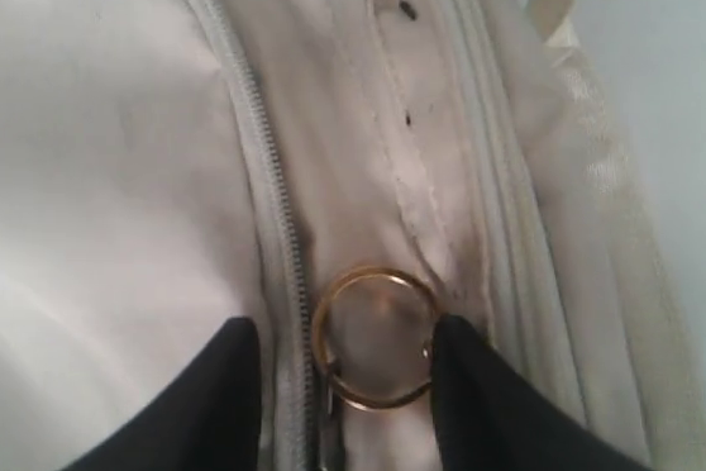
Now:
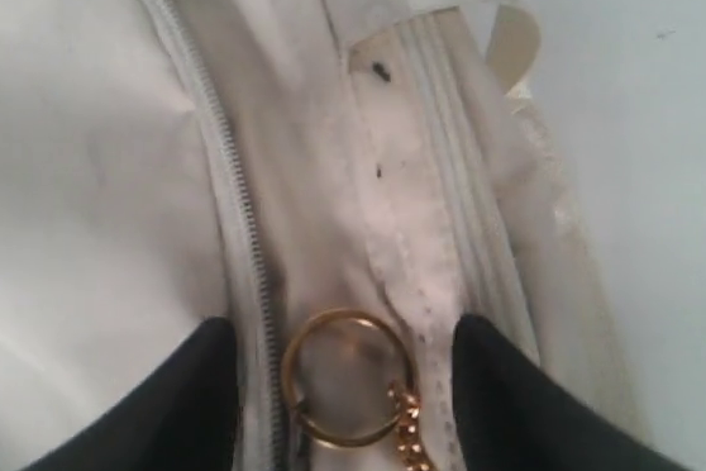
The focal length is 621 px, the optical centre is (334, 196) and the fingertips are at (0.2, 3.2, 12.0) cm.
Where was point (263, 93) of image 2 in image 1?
[290, 42]
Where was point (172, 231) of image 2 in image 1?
[203, 196]
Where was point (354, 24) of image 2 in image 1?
out of view
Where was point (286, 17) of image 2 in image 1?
out of view
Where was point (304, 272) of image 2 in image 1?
[334, 227]
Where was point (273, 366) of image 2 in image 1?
[305, 326]
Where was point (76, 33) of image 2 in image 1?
out of view
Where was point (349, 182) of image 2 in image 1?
[377, 132]
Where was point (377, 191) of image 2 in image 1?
[407, 140]
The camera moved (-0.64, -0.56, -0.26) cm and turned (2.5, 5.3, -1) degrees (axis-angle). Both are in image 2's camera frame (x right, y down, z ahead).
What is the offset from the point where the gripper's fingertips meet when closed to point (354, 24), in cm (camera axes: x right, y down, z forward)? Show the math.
In image 1: out of view, so can't triangulate
Estimated depth ~ 13.4 cm
Right of the camera = (x - centre x) * depth / focal length = (354 - 334) * 13.4 / 621 = 0.4 cm
Down from the camera = (y - centre y) * depth / focal length = (24 - 196) * 13.4 / 621 = -3.7 cm
Offset = (right, down, depth) - fingertips = (0.4, -3.7, 13.4) - (0.2, 3.2, 12.0) = (0.2, -6.9, 1.4) cm
Would closing now pinch that exact spot? no
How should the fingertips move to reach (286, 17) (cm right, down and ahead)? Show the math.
In image 1: out of view, so can't triangulate
Estimated depth ~ 14.3 cm
Right of the camera = (x - centre x) * depth / focal length = (286 - 334) * 14.3 / 621 = -1.1 cm
Down from the camera = (y - centre y) * depth / focal length = (17 - 196) * 14.3 / 621 = -4.1 cm
Offset = (right, down, depth) - fingertips = (-1.1, -4.1, 14.3) - (0.2, 3.2, 12.0) = (-1.3, -7.3, 2.3) cm
Would closing now pinch that exact spot? no
